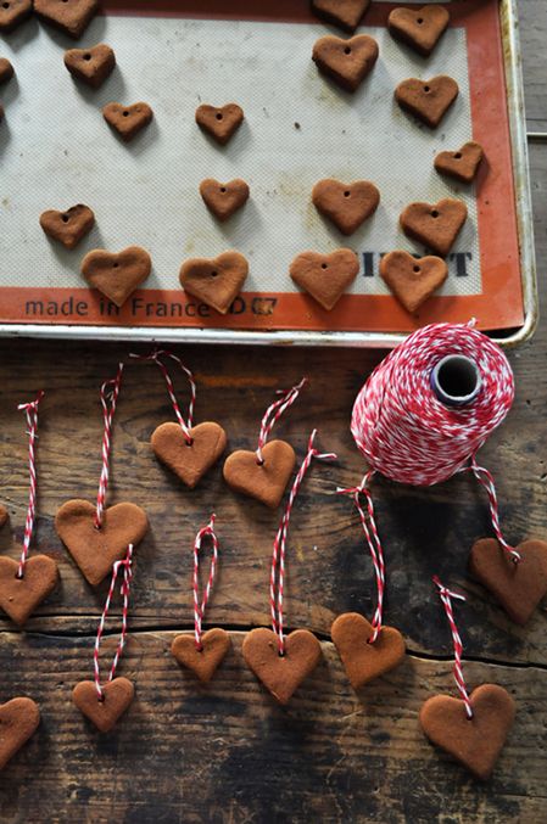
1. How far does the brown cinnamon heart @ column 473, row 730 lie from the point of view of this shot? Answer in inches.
26.2 in
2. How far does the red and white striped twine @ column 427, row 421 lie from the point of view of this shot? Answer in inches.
24.1 in
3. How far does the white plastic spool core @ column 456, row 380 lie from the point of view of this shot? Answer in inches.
24.6 in
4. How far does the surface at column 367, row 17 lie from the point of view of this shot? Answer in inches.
29.5 in
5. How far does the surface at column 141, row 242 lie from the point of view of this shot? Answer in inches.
28.0 in
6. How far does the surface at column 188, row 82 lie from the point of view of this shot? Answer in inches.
29.0 in
